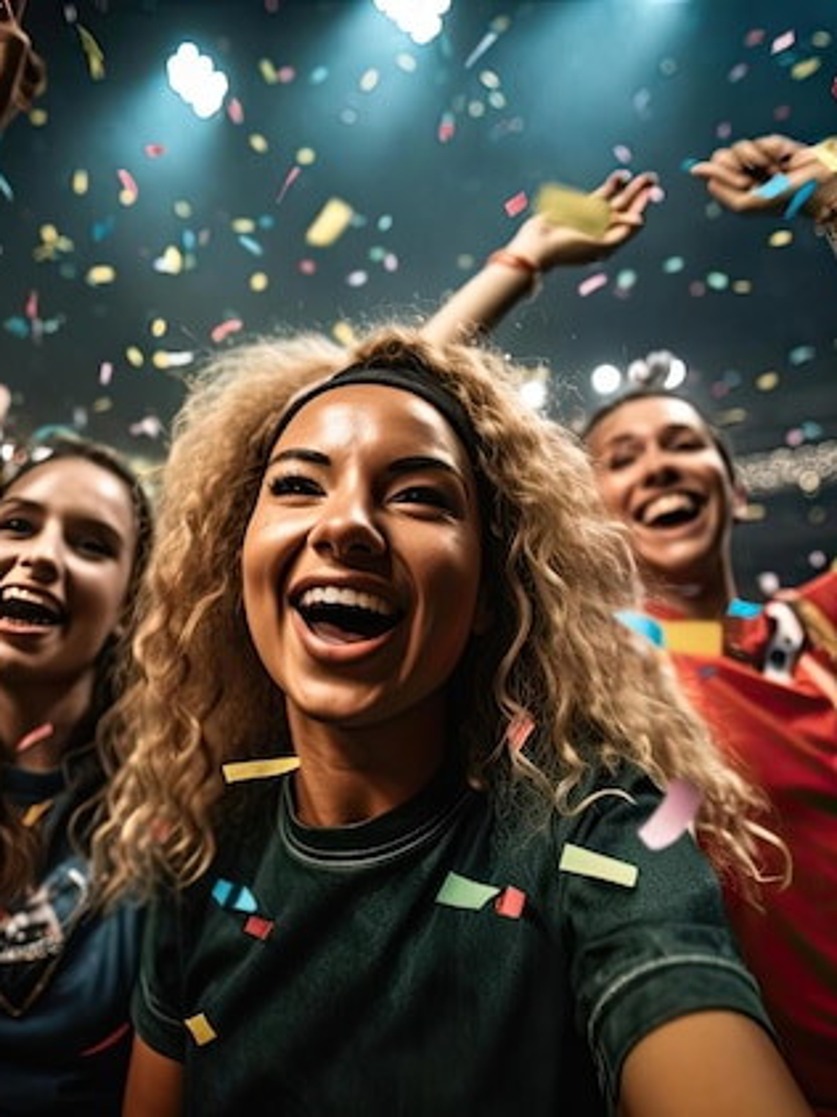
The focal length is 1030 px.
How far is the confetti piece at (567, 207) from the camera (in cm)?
80.3
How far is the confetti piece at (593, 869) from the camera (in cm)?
48.4
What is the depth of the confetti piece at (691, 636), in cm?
80.7
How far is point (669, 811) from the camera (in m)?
0.497
